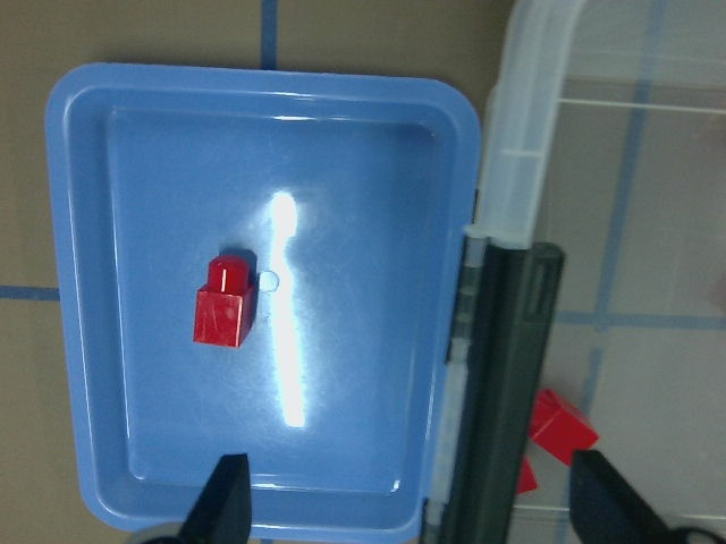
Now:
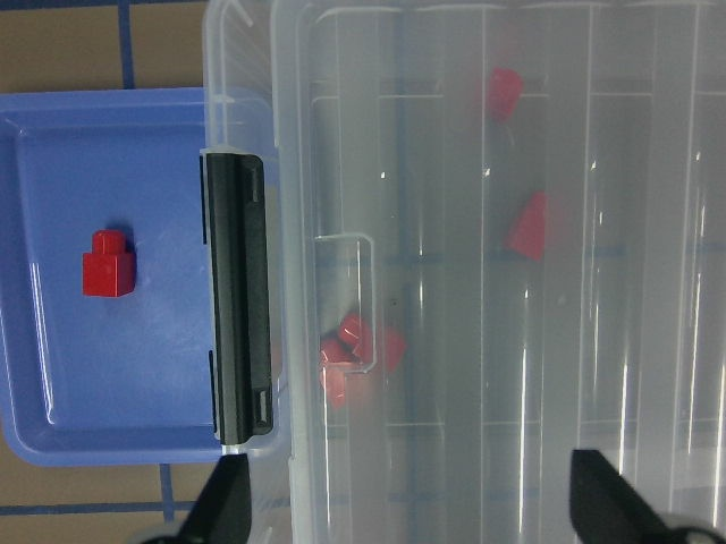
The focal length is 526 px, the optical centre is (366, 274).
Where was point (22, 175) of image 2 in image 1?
[112, 171]
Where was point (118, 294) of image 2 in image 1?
[239, 343]
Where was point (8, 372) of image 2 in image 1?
[90, 425]
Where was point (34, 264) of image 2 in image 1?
[123, 288]
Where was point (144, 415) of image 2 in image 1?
[250, 475]
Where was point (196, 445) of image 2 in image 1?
[317, 521]
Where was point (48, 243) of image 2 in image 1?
[142, 262]
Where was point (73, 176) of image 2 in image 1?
[181, 178]
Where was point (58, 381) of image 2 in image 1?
[146, 429]
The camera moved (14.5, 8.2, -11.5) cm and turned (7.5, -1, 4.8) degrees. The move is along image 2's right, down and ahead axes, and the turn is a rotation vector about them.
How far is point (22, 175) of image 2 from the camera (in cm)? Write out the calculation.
Same point in image 1: (112, 171)
Lens distortion: small
Without the rotation = (112, 171) rotated by (-7.5, 1, -4.8) degrees = (122, 262)
Disparity in x = 122 − 22 = 100 px
Pixels from centre = 122 − 366 = -244 px
Depth = (focal length × move right − pixels from centre × move ahead) / disparity = (526 × 14.5 − (-244) × (-11.5)) / 100 = (7627 − 2806) / 100 = 4821 / 100 = 48.2 cm
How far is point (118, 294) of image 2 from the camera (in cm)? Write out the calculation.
Same point in image 1: (239, 343)
Lens distortion: small
Without the rotation = (239, 343) rotated by (-7.5, 1, -4.8) degrees = (255, 425)
Disparity in x = 255 − 118 = 137 px
Pixels from centre = 255 − 366 = -111 px
Depth = (focal length × move right − pixels from centre × move ahead) / disparity = (526 × 14.5 − (-111) × (-11.5)) / 137 = (7627 − 1276.5) / 137 = 6350.5 / 137 = 46.4 cm
